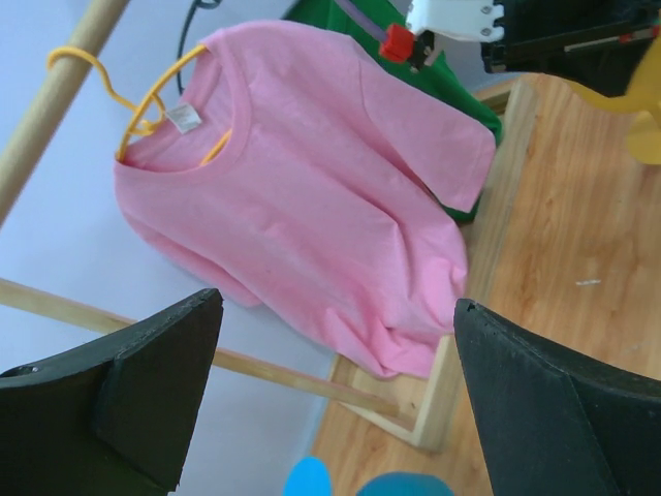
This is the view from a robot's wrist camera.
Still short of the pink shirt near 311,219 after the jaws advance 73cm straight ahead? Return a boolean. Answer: false
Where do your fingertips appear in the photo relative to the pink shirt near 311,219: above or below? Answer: below
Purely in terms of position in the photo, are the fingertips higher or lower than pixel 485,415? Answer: higher
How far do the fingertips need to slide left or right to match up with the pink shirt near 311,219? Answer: 4.0cm to the left
